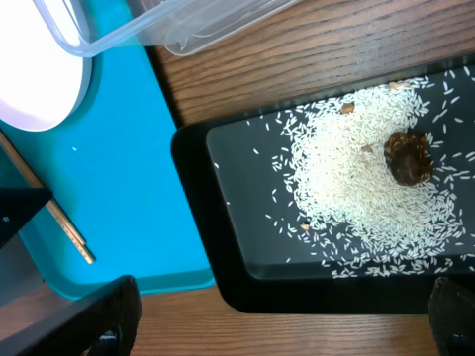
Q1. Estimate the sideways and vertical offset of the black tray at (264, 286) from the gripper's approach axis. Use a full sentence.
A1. Move the gripper 2.0 centimetres to the left and 17.1 centimetres down.

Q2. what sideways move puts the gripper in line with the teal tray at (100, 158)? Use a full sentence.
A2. In the left-right direction, the teal tray at (100, 158) is displaced from the claw by 20.6 centimetres to the left.

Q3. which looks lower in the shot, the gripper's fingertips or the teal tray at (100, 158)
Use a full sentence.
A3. In the shot, the gripper's fingertips appear lower than the teal tray at (100, 158).

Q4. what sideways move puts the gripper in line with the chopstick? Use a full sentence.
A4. In the left-right direction, the chopstick is displaced from the claw by 31.7 centimetres to the left.

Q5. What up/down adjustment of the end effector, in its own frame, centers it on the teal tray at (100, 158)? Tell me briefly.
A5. Shift 5.9 centimetres down.

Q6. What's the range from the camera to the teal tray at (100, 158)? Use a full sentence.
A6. The estimated depth of the teal tray at (100, 158) from the camera is 35.7 centimetres.

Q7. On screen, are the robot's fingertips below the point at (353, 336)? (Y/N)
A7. N.

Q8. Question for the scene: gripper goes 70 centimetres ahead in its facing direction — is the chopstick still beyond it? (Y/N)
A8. N

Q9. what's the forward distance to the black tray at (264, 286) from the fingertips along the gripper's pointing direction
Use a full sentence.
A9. The forward distance from the fingertips along the tool axis to the black tray at (264, 286) is 18.4 centimetres.

